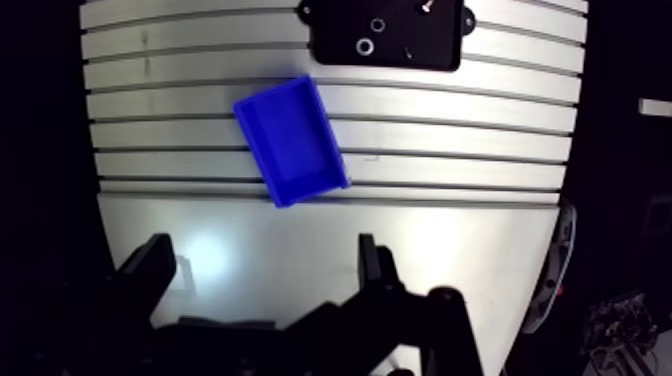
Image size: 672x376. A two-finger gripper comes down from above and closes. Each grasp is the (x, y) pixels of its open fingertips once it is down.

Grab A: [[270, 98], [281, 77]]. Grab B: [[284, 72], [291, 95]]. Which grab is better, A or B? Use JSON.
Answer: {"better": "B", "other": "off_balance"}

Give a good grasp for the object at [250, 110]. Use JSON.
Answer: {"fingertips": [[246, 163], [273, 122]]}

